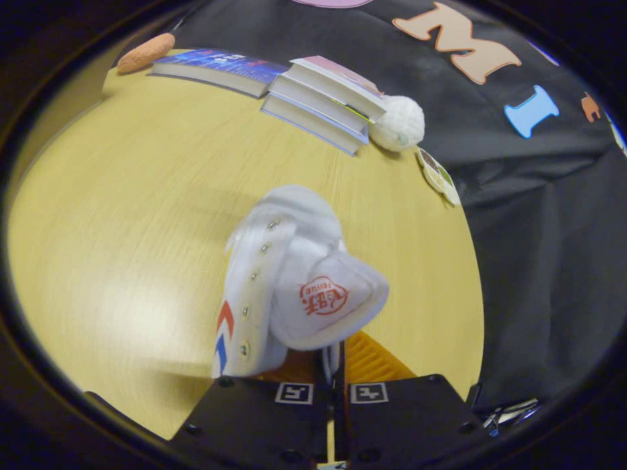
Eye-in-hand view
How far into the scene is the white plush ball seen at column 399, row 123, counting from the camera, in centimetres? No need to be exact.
31 centimetres
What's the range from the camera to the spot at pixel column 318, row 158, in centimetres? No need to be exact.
26 centimetres
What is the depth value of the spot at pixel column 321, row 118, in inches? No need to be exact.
10 inches
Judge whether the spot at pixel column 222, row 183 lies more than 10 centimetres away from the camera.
yes
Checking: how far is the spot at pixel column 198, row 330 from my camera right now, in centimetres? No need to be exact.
11 centimetres
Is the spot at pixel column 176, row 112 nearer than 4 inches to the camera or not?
no
